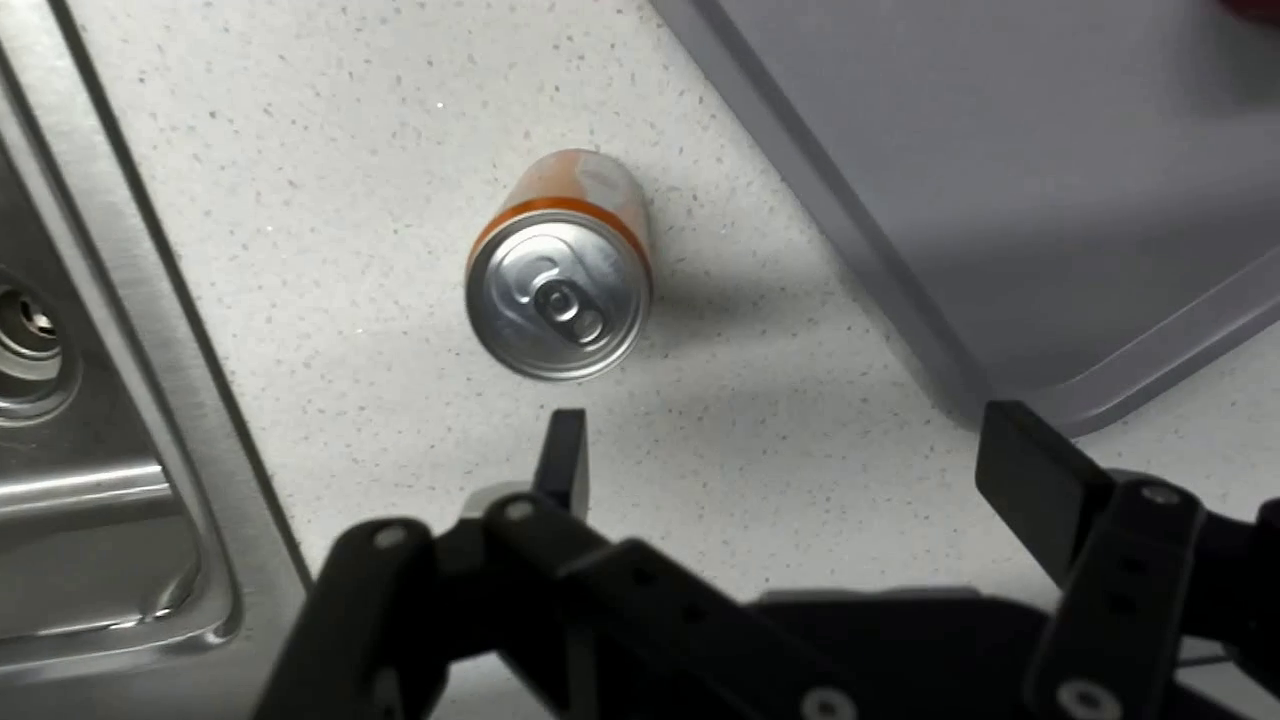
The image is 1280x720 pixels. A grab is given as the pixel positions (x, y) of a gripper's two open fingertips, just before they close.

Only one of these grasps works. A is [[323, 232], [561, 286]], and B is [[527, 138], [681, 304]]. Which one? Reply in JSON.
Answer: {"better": "B", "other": "finger_hits_object"}

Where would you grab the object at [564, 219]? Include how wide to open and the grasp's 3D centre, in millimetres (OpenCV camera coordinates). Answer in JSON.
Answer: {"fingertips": [[446, 234], [676, 296]], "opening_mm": 77, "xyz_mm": [-27, -28, 239]}

